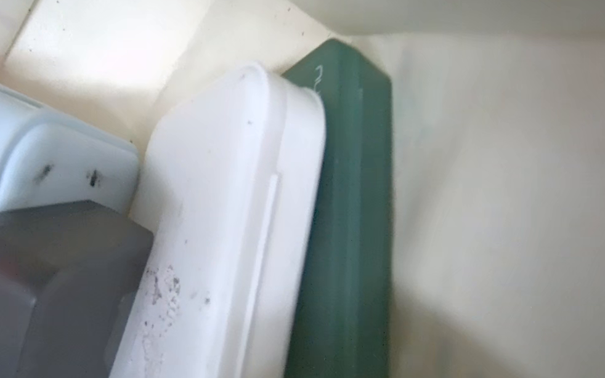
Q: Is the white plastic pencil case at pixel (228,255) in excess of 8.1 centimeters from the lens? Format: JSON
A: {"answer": true}
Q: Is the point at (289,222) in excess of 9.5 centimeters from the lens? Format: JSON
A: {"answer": true}
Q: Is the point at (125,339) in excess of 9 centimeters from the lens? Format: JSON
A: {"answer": true}
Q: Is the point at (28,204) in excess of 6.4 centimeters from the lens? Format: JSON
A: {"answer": true}
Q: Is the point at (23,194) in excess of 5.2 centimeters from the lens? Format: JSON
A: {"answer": true}
